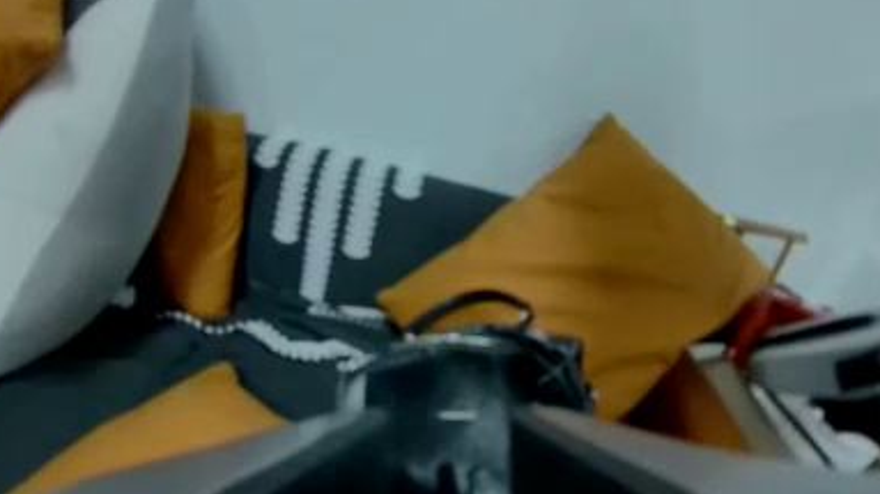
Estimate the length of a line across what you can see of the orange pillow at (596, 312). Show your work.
Actual size ≈ 33.0 cm
Endpoints: (504, 210), (657, 379)
Size in the image = sqrt((657 - 504)^2 + (379 - 210)^2) = 228 px
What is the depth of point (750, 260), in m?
0.45
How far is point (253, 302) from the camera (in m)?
0.60
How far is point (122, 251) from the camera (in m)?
0.34
